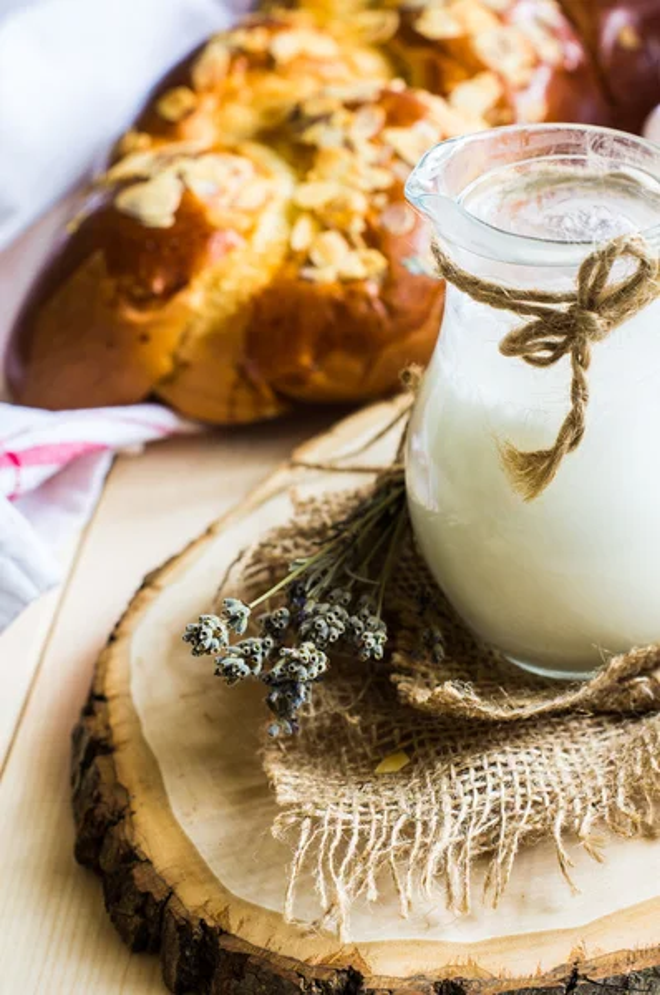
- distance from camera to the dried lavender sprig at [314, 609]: 523 mm
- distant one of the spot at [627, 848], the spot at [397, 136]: the spot at [397, 136]
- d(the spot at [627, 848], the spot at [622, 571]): 76 mm
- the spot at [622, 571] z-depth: 502 mm
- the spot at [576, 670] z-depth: 535 mm
